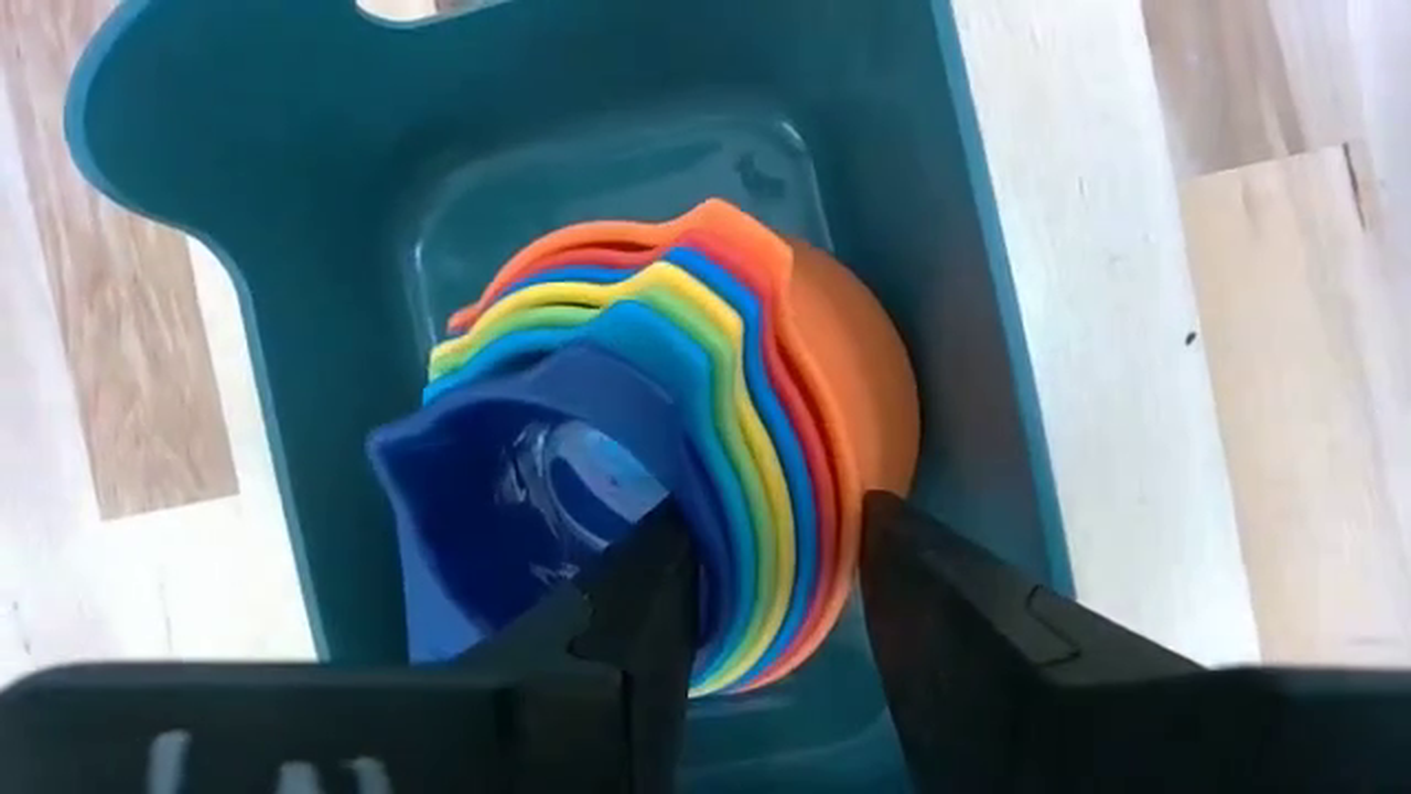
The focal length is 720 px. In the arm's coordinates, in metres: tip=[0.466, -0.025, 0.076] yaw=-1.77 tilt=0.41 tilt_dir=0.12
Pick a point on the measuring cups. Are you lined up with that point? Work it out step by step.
Measuring cups: at (728, 331)
Spot straight below the gripper: (783, 525)
Error right in the image ≈ -0.007 m
Error up in the image ≈ 0.027 m
Image right, in the arm's axes = (cos(yaw), sin(yaw)) = (cos(-1.77), sin(-1.77)) = (-0.198, -0.980)
Image up, in the arm's axes = (-sin(yaw), cos(yaw)) = (0.980, -0.198)
Move = error right · image right + error up · image up = -0.007 · (-0.198, -0.980) + 0.027 · (0.980, -0.198) = (0.028, 0.002) m
New position = tip + move = (0.466, -0.025) + (0.028, 0.002) = (0.494, -0.023) m
Length of the move = √(0.028² + 0.002²) = 0.028 m
Lined up (within 0.02 m)? 0.028 ≥ 0.02, so no
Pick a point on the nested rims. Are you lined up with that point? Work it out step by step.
Nested rims: at (759, 519)
Spot straight below the gripper: (783, 525)
Error right in the image ≈ -0.003 m
Error up in the image ≈ 0.003 m
Image right, in the arm's axes = (cos(yaw), sin(yaw)) = (cos(-1.77), sin(-1.77)) = (-0.198, -0.980)
Image up, in the arm's axes = (-sin(yaw), cos(yaw)) = (0.980, -0.198)
Move = error right · image right + error up · image up = -0.003 · (-0.198, -0.980) + 0.003 · (0.980, -0.198) = (0.004, 0.002) m
New position = tip + move = (0.466, -0.025) + (0.004, 0.002) = (0.470, -0.023) m
Length of the move = √(0.004² + 0.002²) = 0.004 m
Lined up (within 0.02 m)? 0.004 < 0.02, so yes
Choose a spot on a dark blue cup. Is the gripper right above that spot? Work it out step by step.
Dark blue cup: at (519, 519)
Spot straight below the gripper: (783, 525)
Error right in the image ≈ -0.042 m
Error up in the image ≈ 0.001 m
Image right, in the arm's axes = (cos(yaw), sin(yaw)) = (cos(-1.77), sin(-1.77)) = (-0.198, -0.980)
Image up, in the arm's axes = (-sin(yaw), cos(yaw)) = (0.980, -0.198)
Move = error right · image right + error up · image up = -0.042 · (-0.198, -0.980) + 0.001 · (0.980, -0.198) = (0.009, 0.041) m
New position = tip + move = (0.466, -0.025) + (0.009, 0.041) = (0.475, 0.016) m
Length of the move = √(0.009² + 0.041²) = 0.042 m
Lined up (within 0.02 m)? 0.042 ≥ 0.02, so no
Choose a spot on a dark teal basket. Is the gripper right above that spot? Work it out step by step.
Dark teal basket: at (243, 199)
Spot straight below the gripper: (783, 525)
Error right in the image ≈ -0.107 m
Error up in the image ≈ 0.060 m
Image right, in the arm's axes = (cos(yaw), sin(yaw)) = (cos(-1.77), sin(-1.77)) = (-0.198, -0.980)
Image up, in the arm's axes = (-sin(yaw), cos(yaw)) = (0.980, -0.198)
Move = error right · image right + error up · image up = -0.107 · (-0.198, -0.980) + 0.060 · (0.980, -0.198) = (0.080, 0.093) m
New position = tip + move = (0.466, -0.025) + (0.080, 0.093) = (0.546, 0.068) m
Length of the move = √(0.080² + 0.093²) = 0.123 m
Lined up (within 0.02 m)? 0.123 ≥ 0.02, so no
